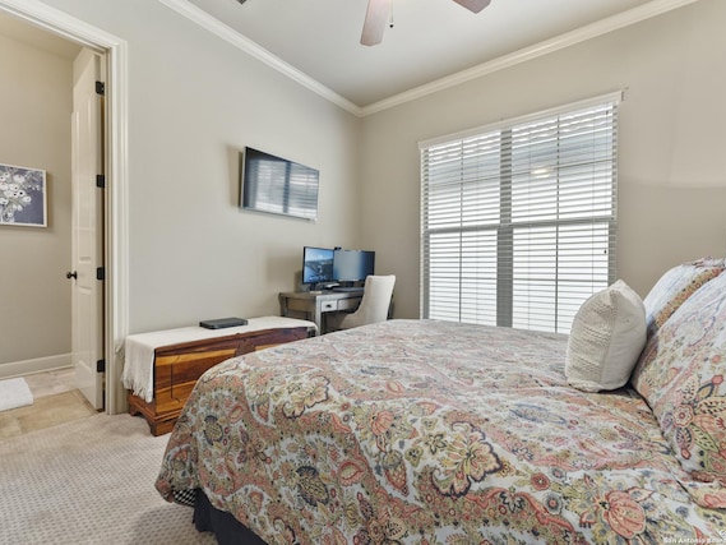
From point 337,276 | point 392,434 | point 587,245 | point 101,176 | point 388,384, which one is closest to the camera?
point 392,434

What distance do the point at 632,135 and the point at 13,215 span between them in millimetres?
5264

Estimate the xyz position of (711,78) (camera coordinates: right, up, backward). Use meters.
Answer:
(2.43, 1.35, -2.39)

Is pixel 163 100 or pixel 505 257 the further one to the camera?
pixel 505 257

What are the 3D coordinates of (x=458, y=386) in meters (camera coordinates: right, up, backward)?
(0.29, -0.34, -1.04)

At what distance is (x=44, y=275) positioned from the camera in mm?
3314

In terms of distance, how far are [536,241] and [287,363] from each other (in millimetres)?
2664

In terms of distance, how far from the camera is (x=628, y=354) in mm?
1002

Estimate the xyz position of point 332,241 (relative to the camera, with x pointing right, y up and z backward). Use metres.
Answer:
(-0.35, 0.36, -4.01)

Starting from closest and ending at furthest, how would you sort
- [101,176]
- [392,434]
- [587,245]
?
[392,434] < [101,176] < [587,245]

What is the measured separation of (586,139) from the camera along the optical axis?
2.84 meters

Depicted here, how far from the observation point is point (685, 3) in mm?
2469

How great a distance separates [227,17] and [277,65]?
63 centimetres

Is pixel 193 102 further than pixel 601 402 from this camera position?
Yes

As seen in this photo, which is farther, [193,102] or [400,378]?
[193,102]

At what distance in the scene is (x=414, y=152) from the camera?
385 cm

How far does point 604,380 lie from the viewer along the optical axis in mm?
997

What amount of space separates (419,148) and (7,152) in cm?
385

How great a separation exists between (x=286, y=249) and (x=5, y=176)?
2.49 metres

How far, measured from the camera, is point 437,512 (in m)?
0.66

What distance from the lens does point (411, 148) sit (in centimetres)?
387

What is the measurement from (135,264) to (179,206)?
545mm

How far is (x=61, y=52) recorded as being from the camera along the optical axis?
3.28 m
